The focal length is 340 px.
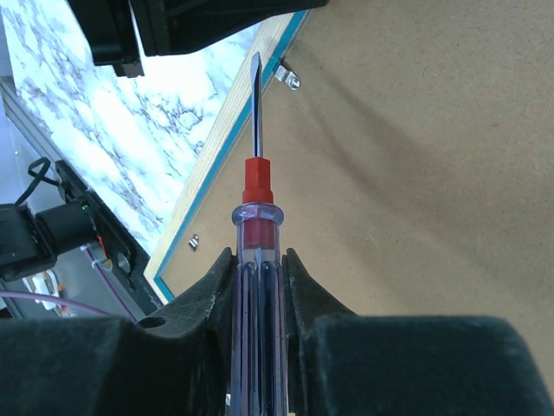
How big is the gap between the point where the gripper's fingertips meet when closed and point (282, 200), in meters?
0.08

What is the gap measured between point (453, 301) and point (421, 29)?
0.430 ft

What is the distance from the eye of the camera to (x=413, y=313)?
0.628ft

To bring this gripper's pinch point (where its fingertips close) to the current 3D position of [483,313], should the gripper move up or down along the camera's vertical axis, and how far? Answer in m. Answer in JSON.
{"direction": "down", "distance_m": 0.032}

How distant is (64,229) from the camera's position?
1.430 feet

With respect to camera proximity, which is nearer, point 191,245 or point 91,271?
point 191,245

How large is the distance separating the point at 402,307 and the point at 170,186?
0.768 ft

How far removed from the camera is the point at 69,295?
0.80 metres

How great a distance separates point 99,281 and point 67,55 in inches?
14.77

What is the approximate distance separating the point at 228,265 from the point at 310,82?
11.4 centimetres

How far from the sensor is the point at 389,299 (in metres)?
0.20

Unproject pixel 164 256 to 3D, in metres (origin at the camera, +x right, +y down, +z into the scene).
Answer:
(-0.121, 0.049, 0.357)

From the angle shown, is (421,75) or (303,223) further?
(303,223)

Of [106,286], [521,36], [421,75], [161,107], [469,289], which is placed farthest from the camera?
[106,286]

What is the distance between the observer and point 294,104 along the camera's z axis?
19.3cm

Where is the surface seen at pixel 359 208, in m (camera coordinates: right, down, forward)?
(0.045, -0.001, 0.190)

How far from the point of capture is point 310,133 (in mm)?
193

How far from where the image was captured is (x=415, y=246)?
0.18 meters

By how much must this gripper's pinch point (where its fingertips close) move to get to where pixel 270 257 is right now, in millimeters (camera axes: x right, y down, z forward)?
(2, -2, -23)

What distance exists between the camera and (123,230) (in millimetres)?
446

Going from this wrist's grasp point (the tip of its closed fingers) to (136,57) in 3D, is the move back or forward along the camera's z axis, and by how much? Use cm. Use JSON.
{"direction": "back", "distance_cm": 2.6}

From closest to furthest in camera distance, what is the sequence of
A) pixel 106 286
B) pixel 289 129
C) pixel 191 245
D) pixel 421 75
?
pixel 421 75 → pixel 289 129 → pixel 191 245 → pixel 106 286

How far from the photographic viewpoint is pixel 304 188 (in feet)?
0.69

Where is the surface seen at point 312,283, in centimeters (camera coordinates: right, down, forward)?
(0.9, 2.1, 9.8)

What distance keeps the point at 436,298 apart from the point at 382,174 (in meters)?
0.07

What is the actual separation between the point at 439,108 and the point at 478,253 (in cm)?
6.9

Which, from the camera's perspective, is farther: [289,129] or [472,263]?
[289,129]
